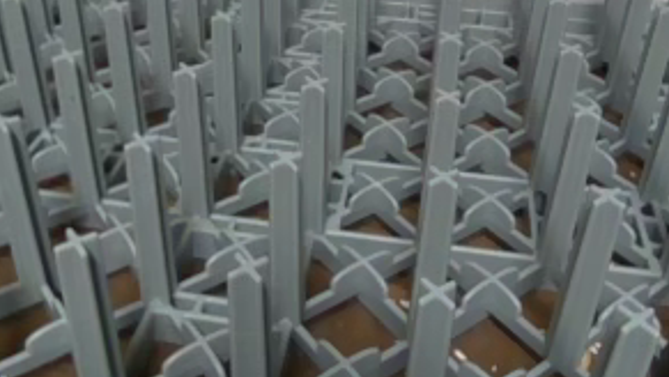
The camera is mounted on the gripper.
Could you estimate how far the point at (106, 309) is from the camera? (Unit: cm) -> 23.6
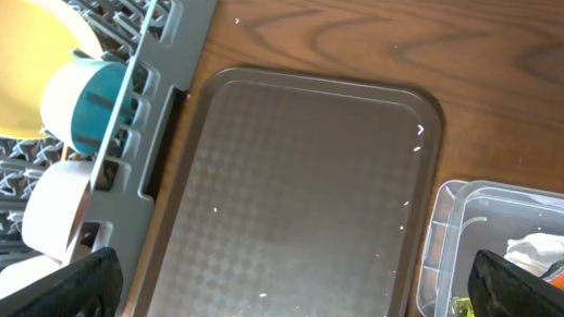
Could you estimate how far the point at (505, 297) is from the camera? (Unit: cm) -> 7.8
